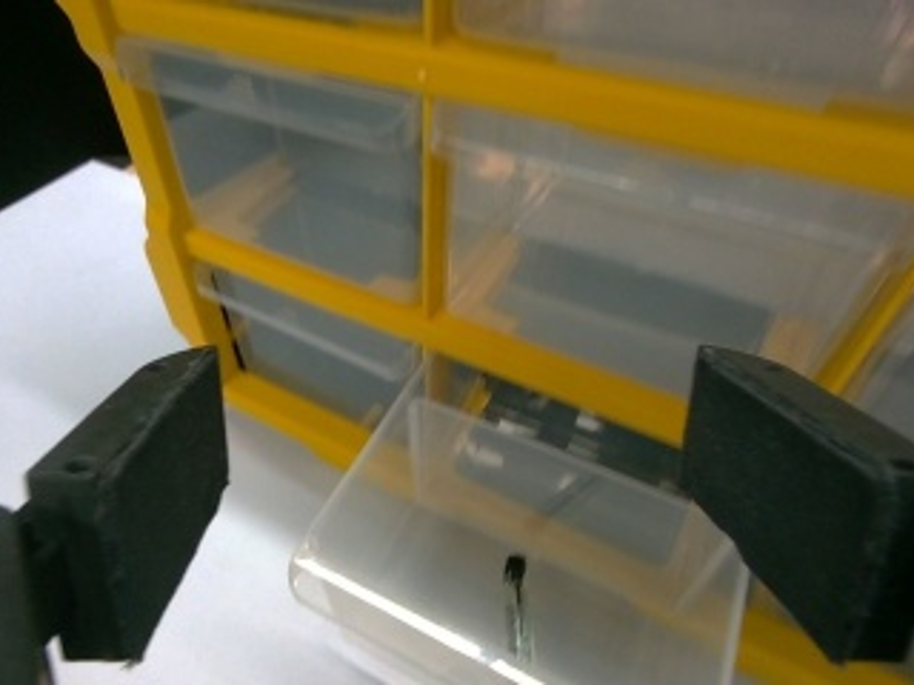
Roughly how long would you say the drawer near (635, 252) is, in inches? Digits only. -> 4.3
